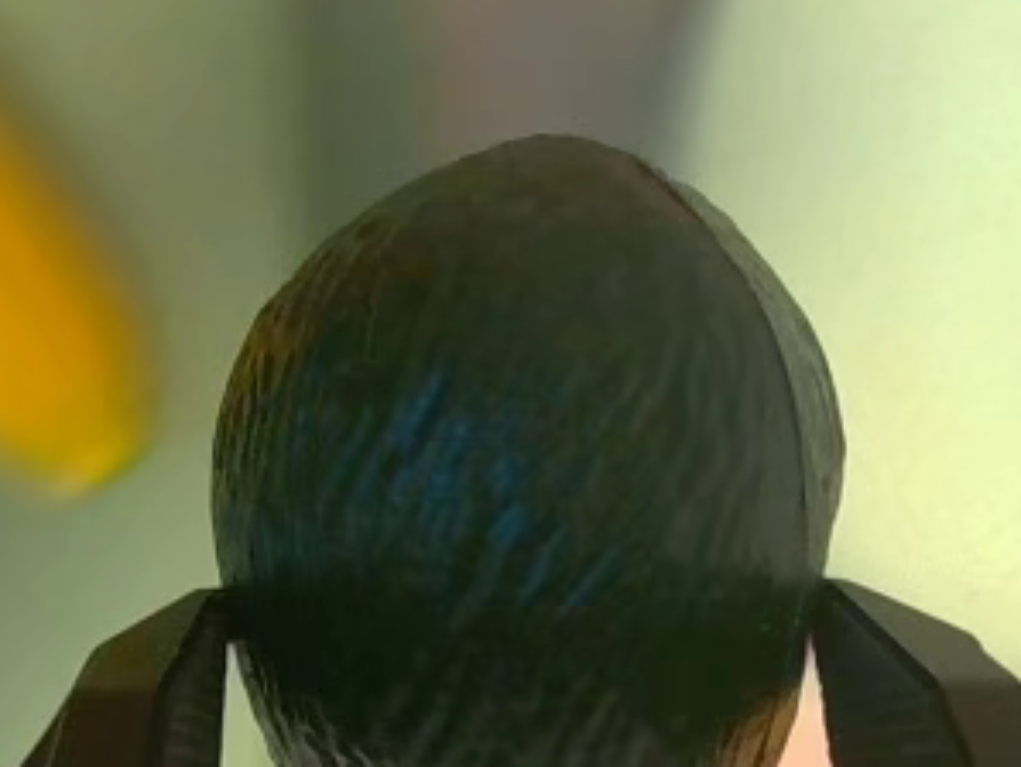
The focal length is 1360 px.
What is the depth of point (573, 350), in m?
0.114
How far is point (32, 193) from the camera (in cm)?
19.5
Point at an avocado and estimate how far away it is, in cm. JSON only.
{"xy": [525, 570], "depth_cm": 11.3}
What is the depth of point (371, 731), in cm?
12.4
